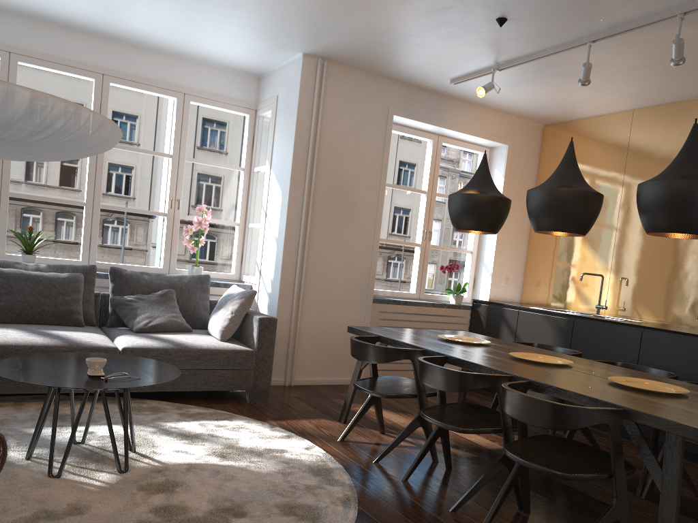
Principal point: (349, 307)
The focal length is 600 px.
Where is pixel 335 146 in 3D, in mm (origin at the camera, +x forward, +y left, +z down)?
(5213, 121, -1385)

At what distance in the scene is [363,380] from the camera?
3805 millimetres

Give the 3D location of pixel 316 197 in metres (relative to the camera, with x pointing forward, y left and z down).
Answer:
(5.18, 0.28, -0.94)

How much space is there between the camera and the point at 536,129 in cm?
636

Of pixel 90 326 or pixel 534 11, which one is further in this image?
pixel 90 326

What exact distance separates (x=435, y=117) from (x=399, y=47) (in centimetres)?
120

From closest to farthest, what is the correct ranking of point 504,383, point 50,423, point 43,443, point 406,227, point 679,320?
point 504,383 → point 43,443 → point 50,423 → point 679,320 → point 406,227

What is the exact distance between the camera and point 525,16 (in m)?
3.81

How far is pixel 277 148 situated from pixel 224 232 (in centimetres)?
5016

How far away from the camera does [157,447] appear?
327 cm

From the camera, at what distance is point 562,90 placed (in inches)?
205

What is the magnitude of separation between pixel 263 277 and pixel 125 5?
7.72 feet

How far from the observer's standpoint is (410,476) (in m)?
3.29

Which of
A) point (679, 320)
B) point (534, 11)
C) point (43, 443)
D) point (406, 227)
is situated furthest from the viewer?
point (406, 227)

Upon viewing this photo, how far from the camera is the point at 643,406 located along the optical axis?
7.94ft

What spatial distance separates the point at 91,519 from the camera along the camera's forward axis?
2.37 m

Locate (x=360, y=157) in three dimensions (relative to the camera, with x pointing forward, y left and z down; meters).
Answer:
(5.35, -0.11, -1.33)

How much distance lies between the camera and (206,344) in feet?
14.3

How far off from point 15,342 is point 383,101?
3563 millimetres

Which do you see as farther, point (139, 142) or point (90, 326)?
point (139, 142)

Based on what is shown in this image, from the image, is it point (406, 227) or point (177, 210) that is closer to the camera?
point (177, 210)

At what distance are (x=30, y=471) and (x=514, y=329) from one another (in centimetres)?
421

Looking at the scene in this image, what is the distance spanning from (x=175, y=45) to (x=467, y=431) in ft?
13.6
